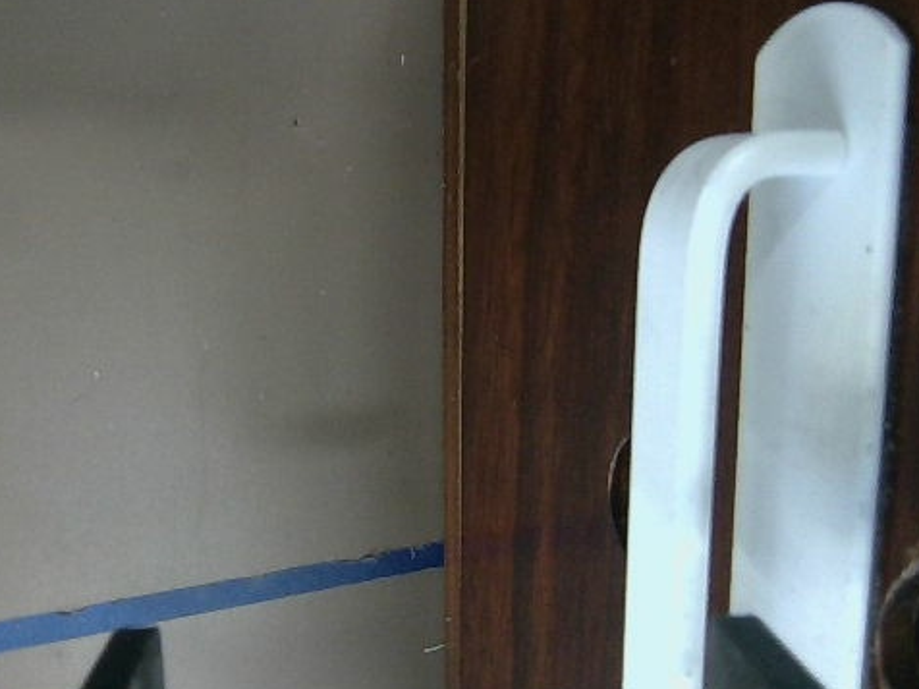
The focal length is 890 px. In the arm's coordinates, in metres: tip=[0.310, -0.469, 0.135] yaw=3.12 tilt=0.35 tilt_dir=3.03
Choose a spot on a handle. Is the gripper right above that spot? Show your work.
Handle: pixel (815, 166)
Where the gripper would land: (253, 444)
Error right in the picture: about 0.059 m
Error up in the picture: about 0.083 m
Picture right, in the arm's axes = (cos(yaw), sin(yaw)) = (cos(3.12), sin(3.12)) = (-1.000, 0.022)
Picture up, in the arm's axes = (-sin(yaw), cos(yaw)) = (-0.022, -1.000)
Move = error right * picture right + error up * picture up = 0.059 * (-1.000, 0.022) + 0.083 * (-0.022, -1.000) = (-0.061, -0.082) m
Target = tip + move = (0.310, -0.469) + (-0.061, -0.082) = (0.249, -0.551) m
Distance to move = sqrt((-0.061)^2 + (-0.082)^2) = 0.102 m
Lined up (within 0.02 m)? 0.102 >= 0.02, so no
